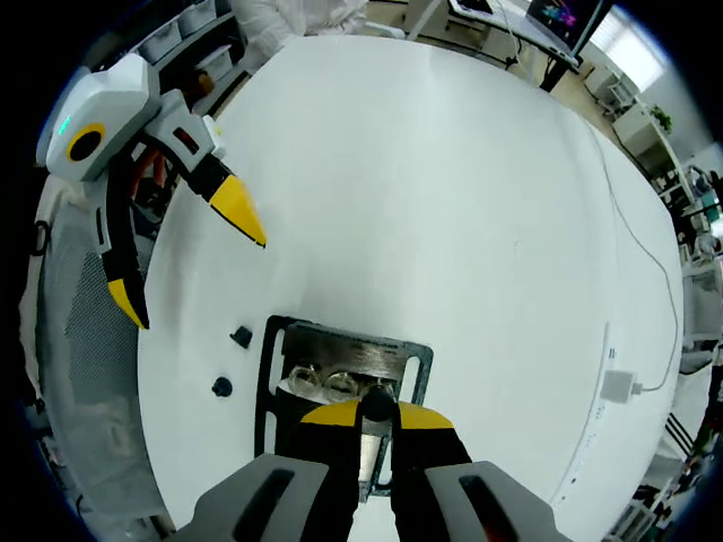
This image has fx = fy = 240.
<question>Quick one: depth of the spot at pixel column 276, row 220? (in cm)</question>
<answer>I'd say 19.6 cm.</answer>
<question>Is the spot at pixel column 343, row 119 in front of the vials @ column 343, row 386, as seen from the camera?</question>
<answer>No.</answer>
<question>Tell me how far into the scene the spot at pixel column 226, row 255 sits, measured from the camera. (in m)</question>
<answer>Looks like 0.190 m.</answer>
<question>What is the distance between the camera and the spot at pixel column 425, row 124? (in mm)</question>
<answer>Its depth is about 219 mm.</answer>
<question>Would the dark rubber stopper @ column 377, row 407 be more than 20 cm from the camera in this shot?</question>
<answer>No.</answer>
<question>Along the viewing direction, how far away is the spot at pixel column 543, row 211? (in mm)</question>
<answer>212 mm from the camera.</answer>
